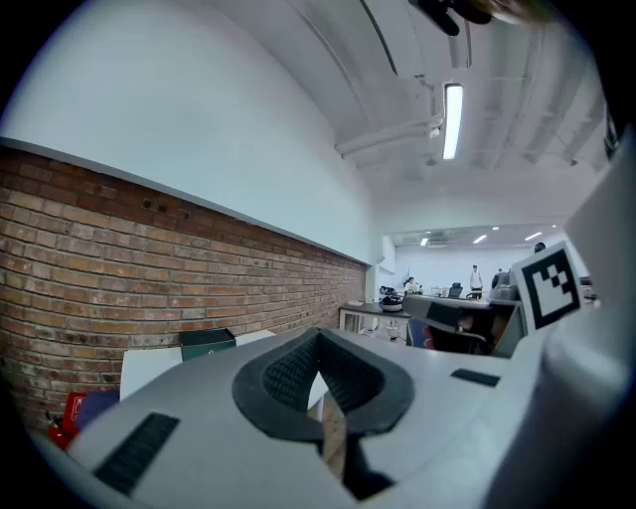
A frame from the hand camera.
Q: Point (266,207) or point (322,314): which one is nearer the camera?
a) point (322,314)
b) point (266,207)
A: b)
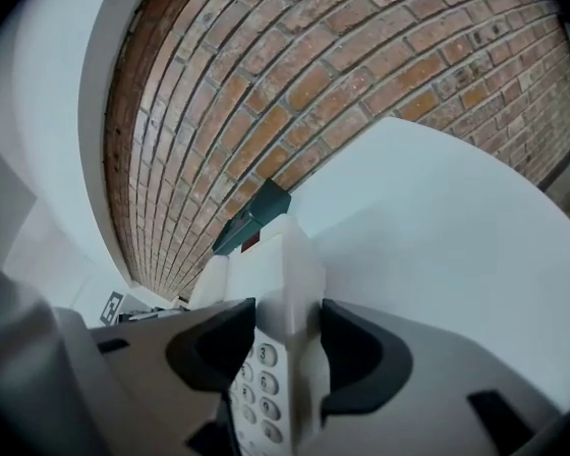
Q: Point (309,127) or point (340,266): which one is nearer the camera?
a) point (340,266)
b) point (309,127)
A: a)
